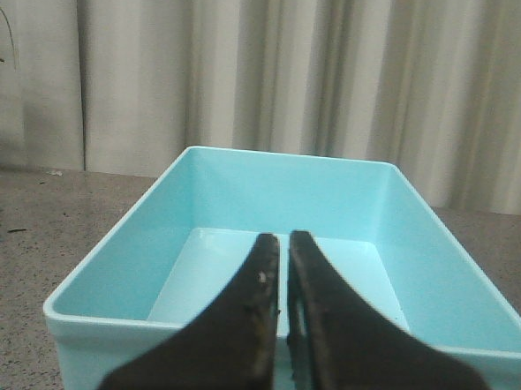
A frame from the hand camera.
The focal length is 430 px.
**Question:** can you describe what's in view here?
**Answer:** an empty, open light blue bin sits on a speckled brown-grey surface, with a pale pleated curtain or panel behind it. the dark, blurry fingers of the gripper poke in from the bottom of the picture.

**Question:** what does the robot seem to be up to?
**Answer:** it looks like the gripper is facing an empty bin, maybe to put something in it, but it's not clear from this one photo.

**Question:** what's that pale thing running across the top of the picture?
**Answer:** it looks like a light-coloured curtain or panel with vertical folds.

